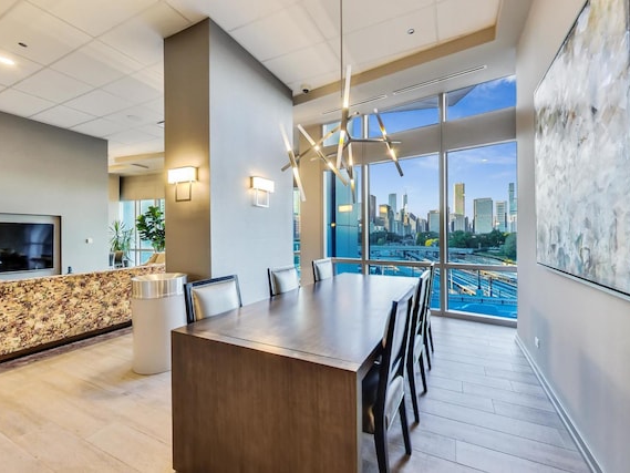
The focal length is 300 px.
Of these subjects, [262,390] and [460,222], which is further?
[460,222]

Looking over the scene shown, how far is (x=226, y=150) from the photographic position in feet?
11.0

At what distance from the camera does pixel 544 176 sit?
2.42m

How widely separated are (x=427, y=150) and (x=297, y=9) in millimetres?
2857

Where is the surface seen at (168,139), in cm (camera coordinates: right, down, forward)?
(-163, -109, 337)

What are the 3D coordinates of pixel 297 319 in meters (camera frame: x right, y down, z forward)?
(-0.11, 0.55, 1.94)

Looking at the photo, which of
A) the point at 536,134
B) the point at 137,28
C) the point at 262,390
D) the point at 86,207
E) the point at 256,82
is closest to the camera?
the point at 262,390

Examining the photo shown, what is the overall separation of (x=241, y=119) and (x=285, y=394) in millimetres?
3183

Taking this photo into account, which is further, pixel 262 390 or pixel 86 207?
pixel 86 207

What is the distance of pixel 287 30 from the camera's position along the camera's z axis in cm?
326

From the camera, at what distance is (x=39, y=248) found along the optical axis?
18.8 feet

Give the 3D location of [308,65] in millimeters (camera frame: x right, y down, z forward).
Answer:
(-83, -2265, 3933)

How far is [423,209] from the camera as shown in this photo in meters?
4.91

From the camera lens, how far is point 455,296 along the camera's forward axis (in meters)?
4.65

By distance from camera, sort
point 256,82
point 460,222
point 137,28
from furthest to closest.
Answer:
point 460,222
point 256,82
point 137,28

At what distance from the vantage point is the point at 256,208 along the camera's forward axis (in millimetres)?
3822

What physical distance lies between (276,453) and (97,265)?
6902 mm

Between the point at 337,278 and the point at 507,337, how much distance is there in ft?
7.59

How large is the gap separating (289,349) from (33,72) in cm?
519

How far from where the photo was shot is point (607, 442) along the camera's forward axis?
4.94ft

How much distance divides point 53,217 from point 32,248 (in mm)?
672

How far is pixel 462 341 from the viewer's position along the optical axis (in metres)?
3.56

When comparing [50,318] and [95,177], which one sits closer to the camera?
[50,318]
